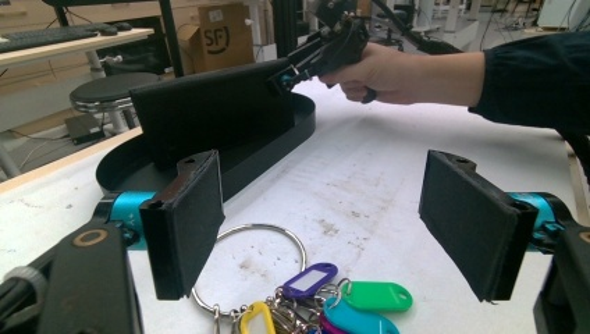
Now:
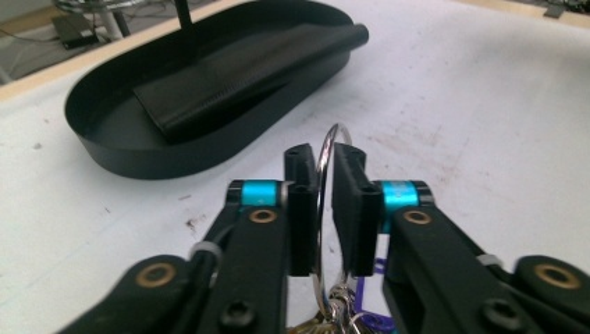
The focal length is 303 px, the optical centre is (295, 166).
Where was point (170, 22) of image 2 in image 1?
hidden
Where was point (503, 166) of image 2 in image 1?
hidden
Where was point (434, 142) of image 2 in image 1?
[378, 183]
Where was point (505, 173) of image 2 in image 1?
hidden
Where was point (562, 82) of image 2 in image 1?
[477, 137]
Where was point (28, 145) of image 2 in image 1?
[61, 206]
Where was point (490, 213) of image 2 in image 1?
[417, 228]
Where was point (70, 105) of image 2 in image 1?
[99, 171]
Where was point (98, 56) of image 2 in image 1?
[114, 141]
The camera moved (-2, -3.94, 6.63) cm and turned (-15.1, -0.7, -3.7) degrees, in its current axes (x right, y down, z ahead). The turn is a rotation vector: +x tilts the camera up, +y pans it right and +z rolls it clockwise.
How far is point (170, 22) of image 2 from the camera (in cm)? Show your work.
Match in image 1: hidden, so can't triangulate
Depth ~ 43.6 cm
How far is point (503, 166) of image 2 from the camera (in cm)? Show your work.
Match in image 1: hidden, so can't triangulate
Depth ~ 22.0 cm
